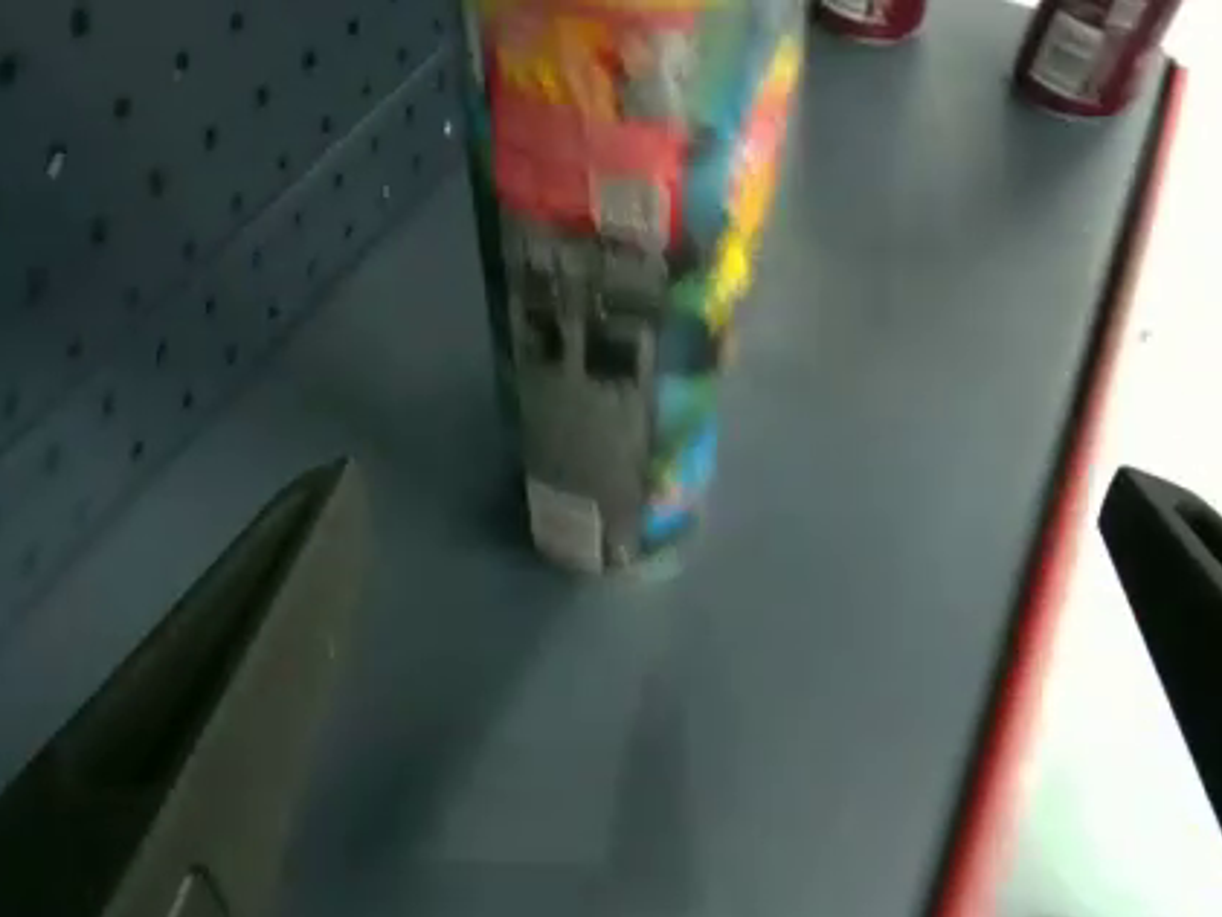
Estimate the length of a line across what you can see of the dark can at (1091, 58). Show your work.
Real size: about 6.1 cm
Endpoints: (1017, 58), (1150, 58)
Size in pixels = 1150 - 1017 = 133 px
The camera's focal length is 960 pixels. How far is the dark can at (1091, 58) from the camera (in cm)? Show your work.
Depth = focal length * real size / size in pixels = 960 * 6.1 / 133 = 44.0 cm
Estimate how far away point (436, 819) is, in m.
0.273
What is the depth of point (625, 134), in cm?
18.4
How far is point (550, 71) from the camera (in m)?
0.176
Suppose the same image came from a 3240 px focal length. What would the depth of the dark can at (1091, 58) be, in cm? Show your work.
Depth = focal length * real size / size in pixels = 3240 * 6.1 / 133 = 148.6 cm
